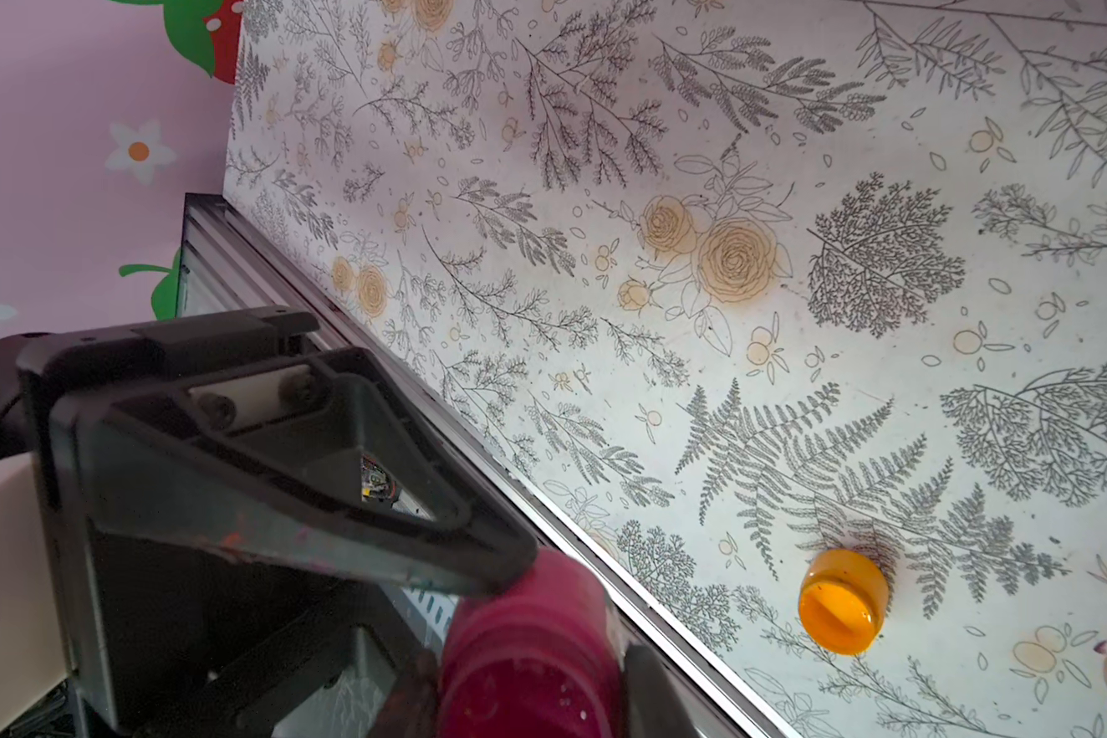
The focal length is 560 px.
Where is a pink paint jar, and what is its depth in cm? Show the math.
Location: (528, 717)
Opposite edges: (440, 702), (620, 716)
Size in pixels = √((620 − 440)² + (716 − 702)²) = 181 px
Real size ≈ 2.6 cm
Distance from the camera = focal length × real size / size in pixels = 560 × 2.6 / 181 = 8.0 cm
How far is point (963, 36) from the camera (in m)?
0.215
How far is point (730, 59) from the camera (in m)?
0.267
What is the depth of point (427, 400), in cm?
44.1
